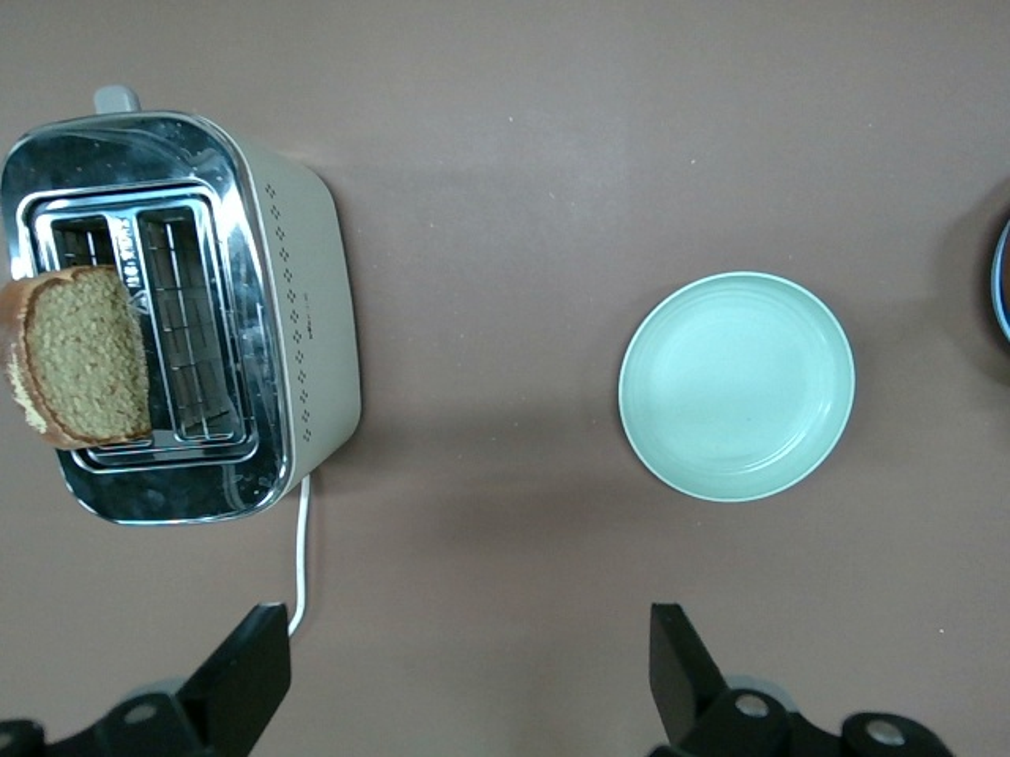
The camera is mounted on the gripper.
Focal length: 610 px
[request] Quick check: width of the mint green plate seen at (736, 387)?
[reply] Approx. 19.9 centimetres
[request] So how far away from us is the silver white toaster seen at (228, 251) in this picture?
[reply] Approx. 35.4 centimetres
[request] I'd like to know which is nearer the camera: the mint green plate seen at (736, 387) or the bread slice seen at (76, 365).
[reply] The bread slice
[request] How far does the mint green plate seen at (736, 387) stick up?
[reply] Approx. 1.8 centimetres
